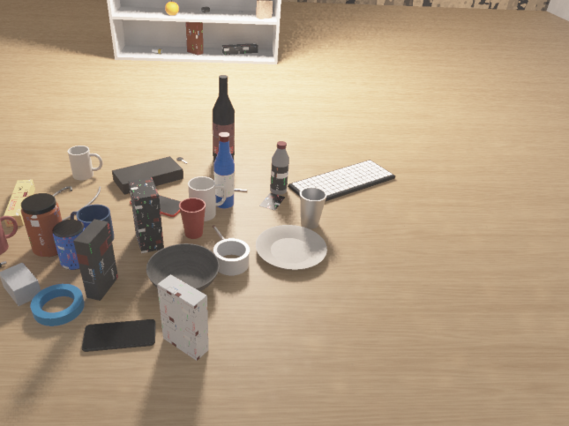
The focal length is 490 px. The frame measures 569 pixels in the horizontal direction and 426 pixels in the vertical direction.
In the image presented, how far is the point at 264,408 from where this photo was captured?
3.052 feet

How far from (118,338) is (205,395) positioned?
23.7 cm

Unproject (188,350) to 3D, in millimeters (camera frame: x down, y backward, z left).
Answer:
(288, -1010, 202)

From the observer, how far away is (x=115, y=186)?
1.544 m

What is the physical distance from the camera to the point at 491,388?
1.012m

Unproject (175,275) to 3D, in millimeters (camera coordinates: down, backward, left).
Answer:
(157, -1215, 275)

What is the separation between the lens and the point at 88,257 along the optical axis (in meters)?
1.055

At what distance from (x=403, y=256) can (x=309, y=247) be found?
0.847ft

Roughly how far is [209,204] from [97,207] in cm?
30.7

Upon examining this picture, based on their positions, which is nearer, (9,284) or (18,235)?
(9,284)

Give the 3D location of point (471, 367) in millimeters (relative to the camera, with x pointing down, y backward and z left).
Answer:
(328, -1054, -397)

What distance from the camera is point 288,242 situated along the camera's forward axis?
1.358 metres

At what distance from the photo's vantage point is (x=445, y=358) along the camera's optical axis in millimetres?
1068

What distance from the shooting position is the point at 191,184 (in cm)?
141.4

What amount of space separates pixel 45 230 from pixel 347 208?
2.821ft

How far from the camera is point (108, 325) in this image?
1.058m

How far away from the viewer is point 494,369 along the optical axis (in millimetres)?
1053

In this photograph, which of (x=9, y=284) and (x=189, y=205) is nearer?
(x=9, y=284)

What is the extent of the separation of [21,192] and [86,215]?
27.0cm

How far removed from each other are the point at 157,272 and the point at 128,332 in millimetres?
189
